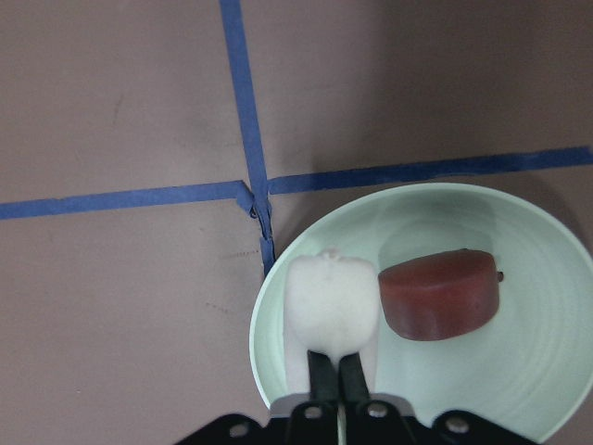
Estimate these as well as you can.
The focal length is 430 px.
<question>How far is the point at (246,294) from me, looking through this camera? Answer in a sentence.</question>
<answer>Seen from the camera, the point at (246,294) lies at a depth of 28.7 cm.</answer>
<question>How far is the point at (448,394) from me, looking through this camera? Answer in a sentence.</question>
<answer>Seen from the camera, the point at (448,394) lies at a depth of 28.7 cm.</answer>
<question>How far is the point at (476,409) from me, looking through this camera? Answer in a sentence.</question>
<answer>Seen from the camera, the point at (476,409) lies at a depth of 27.8 cm.</answer>
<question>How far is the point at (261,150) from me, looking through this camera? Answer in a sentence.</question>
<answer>Seen from the camera, the point at (261,150) lies at a depth of 26.0 cm.</answer>
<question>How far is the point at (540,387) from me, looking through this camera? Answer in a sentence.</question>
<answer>Seen from the camera, the point at (540,387) lies at a depth of 25.6 cm.</answer>
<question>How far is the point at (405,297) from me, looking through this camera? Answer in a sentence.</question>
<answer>Seen from the camera, the point at (405,297) lies at a depth of 23.7 cm.</answer>
